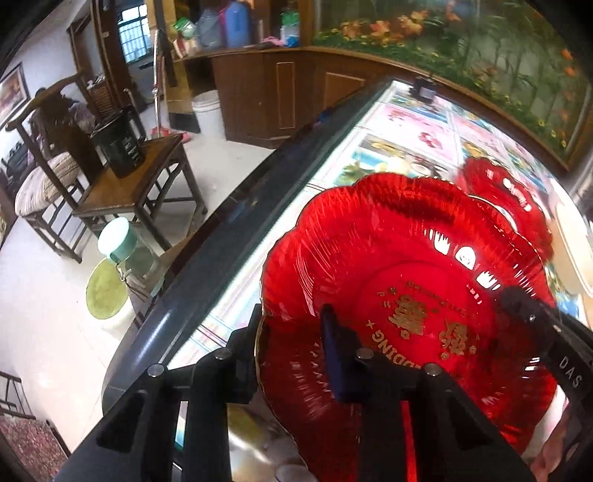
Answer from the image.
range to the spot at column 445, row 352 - 10 centimeters
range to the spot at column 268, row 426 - 9 centimeters
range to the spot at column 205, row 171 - 122 centimeters
